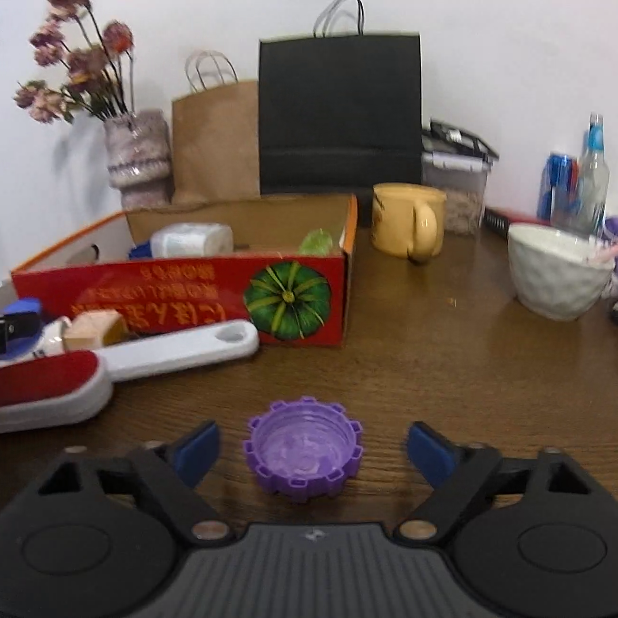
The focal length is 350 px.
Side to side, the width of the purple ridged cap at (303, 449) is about 1.7 inches.
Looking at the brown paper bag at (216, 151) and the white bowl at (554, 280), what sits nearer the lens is the white bowl.
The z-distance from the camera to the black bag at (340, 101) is 17.0 inches.
